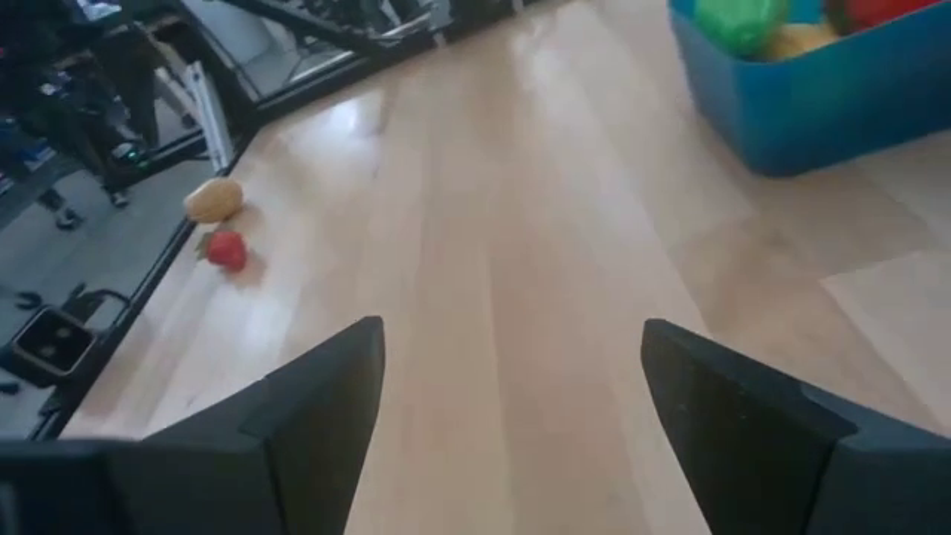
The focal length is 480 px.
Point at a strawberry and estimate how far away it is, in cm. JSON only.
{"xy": [223, 247], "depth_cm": 40.2}
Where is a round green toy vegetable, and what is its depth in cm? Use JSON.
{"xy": [731, 27], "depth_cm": 25.9}
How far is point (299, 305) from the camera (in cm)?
34.0
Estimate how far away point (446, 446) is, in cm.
20.8
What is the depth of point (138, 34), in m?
0.364
